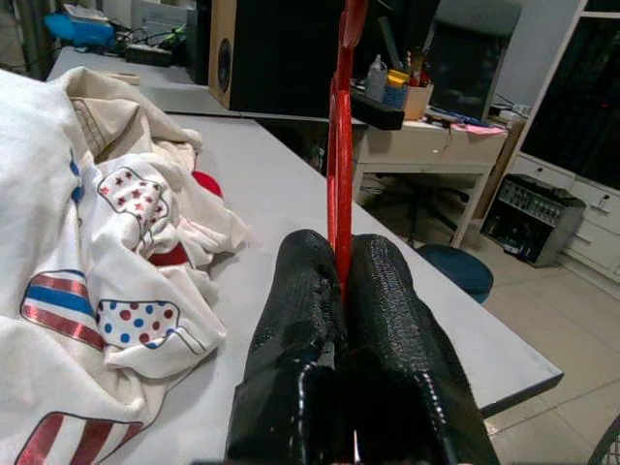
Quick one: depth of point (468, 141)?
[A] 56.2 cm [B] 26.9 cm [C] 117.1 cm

C

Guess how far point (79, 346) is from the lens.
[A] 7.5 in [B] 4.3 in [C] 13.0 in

A

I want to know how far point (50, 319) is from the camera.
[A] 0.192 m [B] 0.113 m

A

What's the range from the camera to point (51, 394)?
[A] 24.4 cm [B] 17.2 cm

B

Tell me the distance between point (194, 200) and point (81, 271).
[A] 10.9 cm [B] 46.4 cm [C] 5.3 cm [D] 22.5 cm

A

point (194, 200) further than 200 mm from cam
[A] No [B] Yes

B

